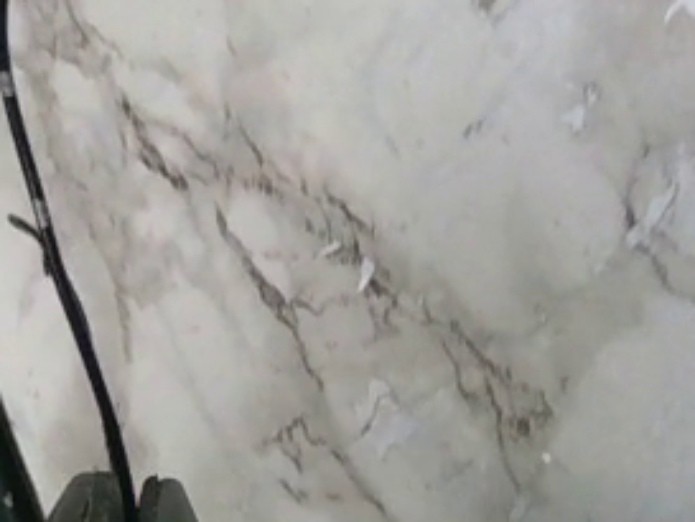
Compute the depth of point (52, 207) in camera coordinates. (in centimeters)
26.8
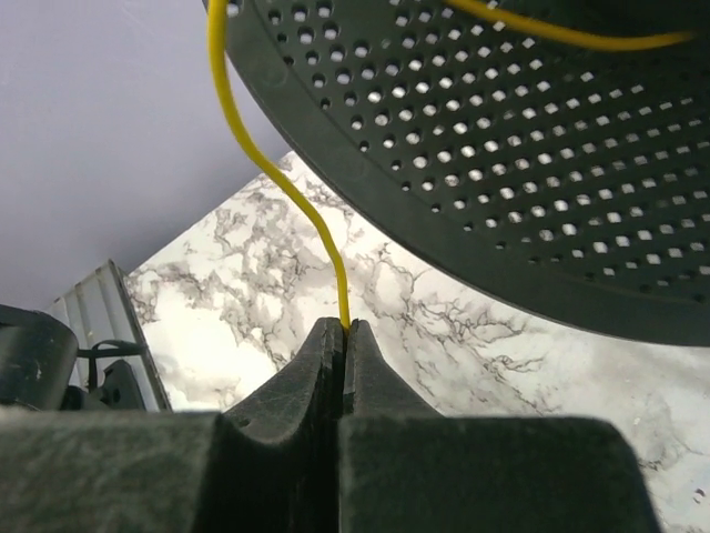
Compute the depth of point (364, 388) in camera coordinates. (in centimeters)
8.9
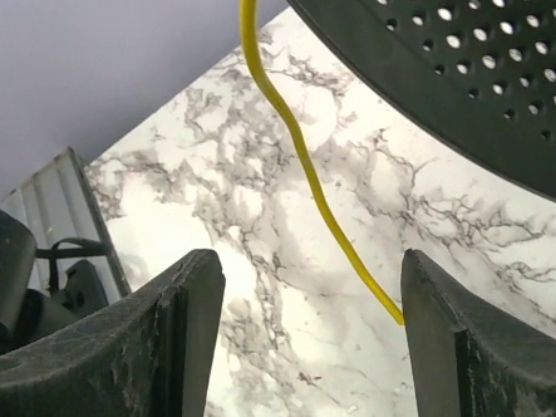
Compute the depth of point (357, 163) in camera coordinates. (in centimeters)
38.8
